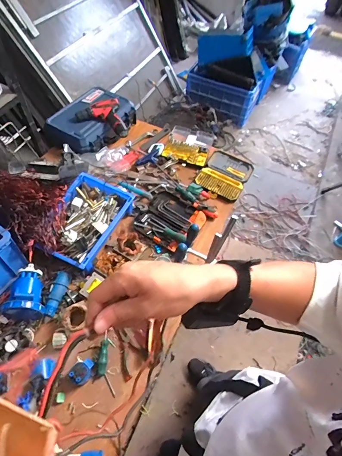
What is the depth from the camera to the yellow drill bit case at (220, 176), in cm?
119.5
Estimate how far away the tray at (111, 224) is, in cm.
96.4
